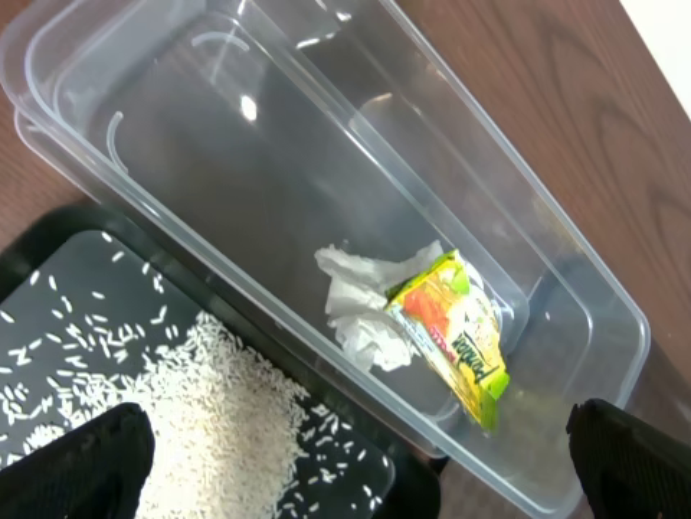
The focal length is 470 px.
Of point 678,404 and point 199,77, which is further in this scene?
point 678,404

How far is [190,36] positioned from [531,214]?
0.691 ft

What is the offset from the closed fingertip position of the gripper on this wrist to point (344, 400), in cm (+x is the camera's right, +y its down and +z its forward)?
(-0.2, 5.5, 20.2)

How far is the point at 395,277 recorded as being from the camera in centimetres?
28.0

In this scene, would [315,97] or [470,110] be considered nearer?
[470,110]

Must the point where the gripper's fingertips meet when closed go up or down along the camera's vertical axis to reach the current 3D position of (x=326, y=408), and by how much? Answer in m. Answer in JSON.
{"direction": "down", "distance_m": 0.059}

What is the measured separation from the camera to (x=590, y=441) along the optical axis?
0.088 metres

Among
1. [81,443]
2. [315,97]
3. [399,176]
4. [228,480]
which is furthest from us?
[399,176]

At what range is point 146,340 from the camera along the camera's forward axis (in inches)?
9.81

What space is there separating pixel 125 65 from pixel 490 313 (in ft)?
0.831

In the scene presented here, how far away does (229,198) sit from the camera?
0.267 metres

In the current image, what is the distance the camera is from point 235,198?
0.880 feet

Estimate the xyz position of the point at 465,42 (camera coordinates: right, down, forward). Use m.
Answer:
(0.090, -0.162, 0.347)

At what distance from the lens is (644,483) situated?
7.2 cm

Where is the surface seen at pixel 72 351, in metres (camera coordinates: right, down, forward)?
(-0.136, 0.046, 0.235)

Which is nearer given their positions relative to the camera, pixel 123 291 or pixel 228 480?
pixel 123 291

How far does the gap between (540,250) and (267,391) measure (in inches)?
7.14

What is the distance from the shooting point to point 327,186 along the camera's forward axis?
11.51 inches

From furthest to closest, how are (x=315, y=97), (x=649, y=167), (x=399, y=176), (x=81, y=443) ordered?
(x=649, y=167), (x=399, y=176), (x=315, y=97), (x=81, y=443)

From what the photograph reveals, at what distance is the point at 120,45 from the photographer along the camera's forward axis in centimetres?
24.0

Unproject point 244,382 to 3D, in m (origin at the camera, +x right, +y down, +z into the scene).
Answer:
(-0.058, 0.071, 0.270)

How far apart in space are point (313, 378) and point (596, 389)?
0.171 metres

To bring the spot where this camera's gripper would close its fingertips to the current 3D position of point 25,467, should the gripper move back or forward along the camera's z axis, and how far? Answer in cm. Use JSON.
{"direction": "back", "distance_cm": 2.9}

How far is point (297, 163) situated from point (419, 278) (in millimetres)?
102

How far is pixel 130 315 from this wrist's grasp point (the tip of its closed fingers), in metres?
0.189

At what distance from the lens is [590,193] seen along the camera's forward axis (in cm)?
40.4

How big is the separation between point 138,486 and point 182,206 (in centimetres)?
18.5
